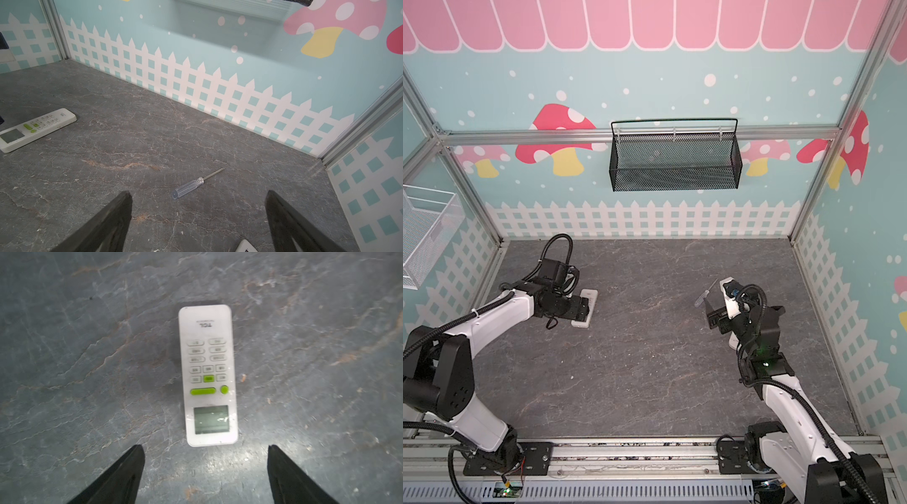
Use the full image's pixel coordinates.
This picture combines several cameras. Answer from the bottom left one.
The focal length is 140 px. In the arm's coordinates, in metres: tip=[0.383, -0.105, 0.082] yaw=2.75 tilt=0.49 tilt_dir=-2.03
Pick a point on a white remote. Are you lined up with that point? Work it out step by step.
White remote: pixel (207, 374)
Spot straight below the gripper: (200, 425)
Gap right in the picture ≈ 0.008 m
Gap up in the picture ≈ 0.052 m
Picture right, in the arm's axes = (cos(yaw), sin(yaw)) = (cos(2.75), sin(2.75)) = (-0.924, 0.382)
Picture up, in the arm's axes = (-sin(yaw), cos(yaw)) = (-0.382, -0.924)
Move = gap right · picture right + gap up · picture up = 0.008 · (-0.924, 0.382) + 0.052 · (-0.382, -0.924) = (-0.027, -0.045) m
New position = tip + move = (0.383, -0.105) + (-0.027, -0.045) = (0.356, -0.150) m
Length of the move = √((-0.027)² + (-0.045)²) = 0.052 m
Lined up (within 0.02 m)? 0.052 ≥ 0.02, so no
